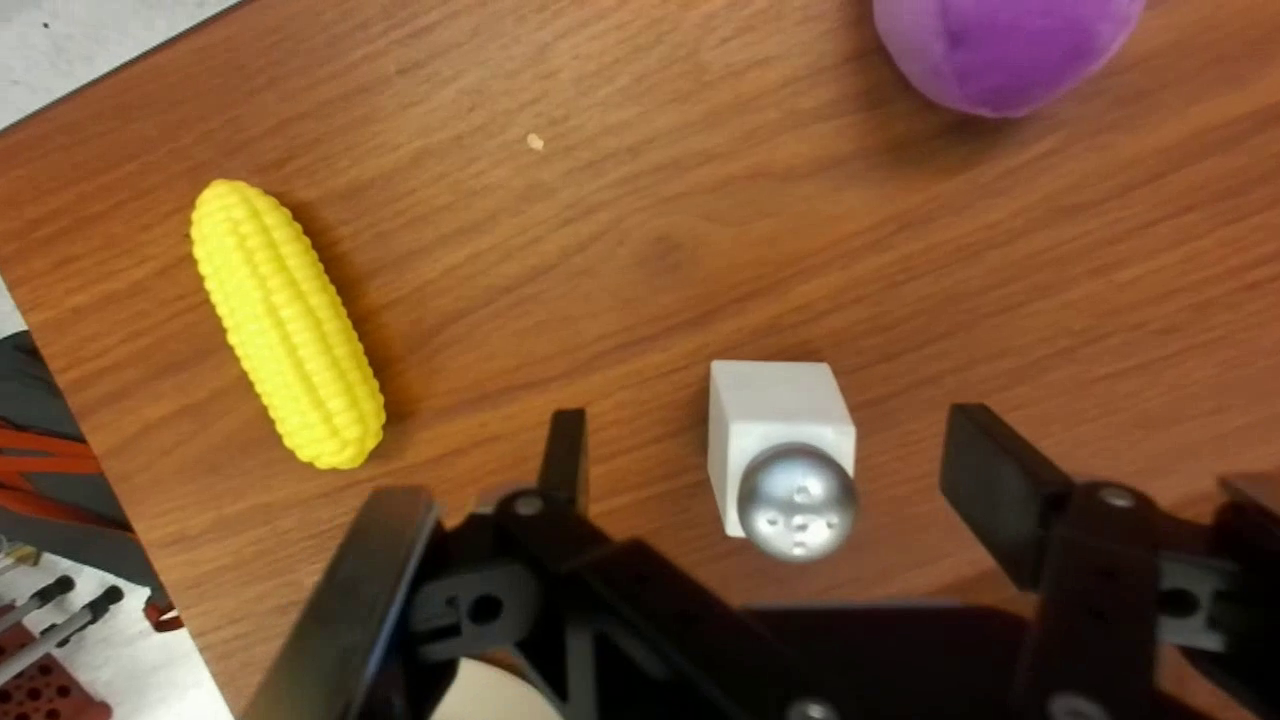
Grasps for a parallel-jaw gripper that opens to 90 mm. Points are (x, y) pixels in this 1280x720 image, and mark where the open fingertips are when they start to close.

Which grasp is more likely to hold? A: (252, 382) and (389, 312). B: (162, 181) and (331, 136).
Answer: A

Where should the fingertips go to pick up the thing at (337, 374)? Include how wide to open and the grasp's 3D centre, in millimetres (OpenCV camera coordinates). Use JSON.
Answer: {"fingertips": [[201, 341], [412, 290]], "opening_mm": 74, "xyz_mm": [-106, -14, 231]}

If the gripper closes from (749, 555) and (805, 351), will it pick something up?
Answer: Yes

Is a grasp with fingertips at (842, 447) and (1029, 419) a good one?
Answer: No

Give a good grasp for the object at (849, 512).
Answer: [[684, 448], [886, 454]]

